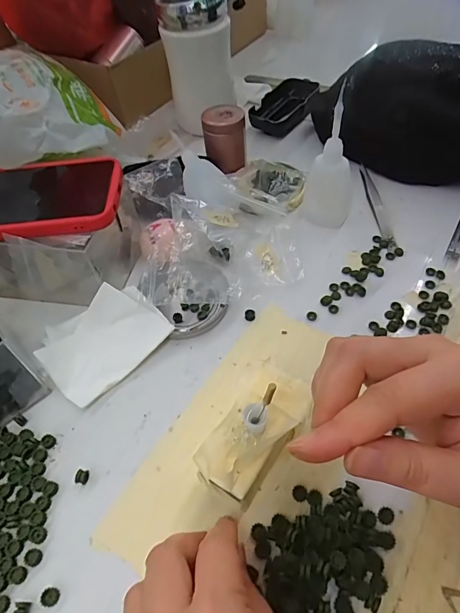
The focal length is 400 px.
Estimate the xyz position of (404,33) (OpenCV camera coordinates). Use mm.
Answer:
(435, -683, 978)

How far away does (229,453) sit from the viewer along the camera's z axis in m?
0.229

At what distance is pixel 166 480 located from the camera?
0.257 metres

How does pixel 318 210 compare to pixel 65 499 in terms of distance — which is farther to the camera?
pixel 318 210

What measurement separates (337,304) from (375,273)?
50 mm

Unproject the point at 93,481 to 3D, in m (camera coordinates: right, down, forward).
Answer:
(-0.087, 0.112, 0.258)

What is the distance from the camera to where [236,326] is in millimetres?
321

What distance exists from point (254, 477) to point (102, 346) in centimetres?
15.6

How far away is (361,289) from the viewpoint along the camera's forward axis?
33.1 cm

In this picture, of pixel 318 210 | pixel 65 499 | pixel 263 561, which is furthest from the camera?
pixel 318 210

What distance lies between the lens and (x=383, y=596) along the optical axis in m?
0.210

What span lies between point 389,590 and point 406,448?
10.7 centimetres

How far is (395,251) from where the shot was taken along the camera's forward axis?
35.5 cm

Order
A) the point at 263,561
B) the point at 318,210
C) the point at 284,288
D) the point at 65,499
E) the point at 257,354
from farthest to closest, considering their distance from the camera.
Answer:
the point at 318,210
the point at 284,288
the point at 257,354
the point at 65,499
the point at 263,561

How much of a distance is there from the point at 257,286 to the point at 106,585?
227 mm

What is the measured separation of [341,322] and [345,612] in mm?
185

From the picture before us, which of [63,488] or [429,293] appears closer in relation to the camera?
[63,488]

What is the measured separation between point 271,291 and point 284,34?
0.580 m

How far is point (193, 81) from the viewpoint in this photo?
446 mm

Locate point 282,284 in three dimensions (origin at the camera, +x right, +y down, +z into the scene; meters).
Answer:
(0.045, -0.019, 0.338)

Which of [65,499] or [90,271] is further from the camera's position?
[90,271]

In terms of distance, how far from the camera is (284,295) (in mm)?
333

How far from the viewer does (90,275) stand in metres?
0.314
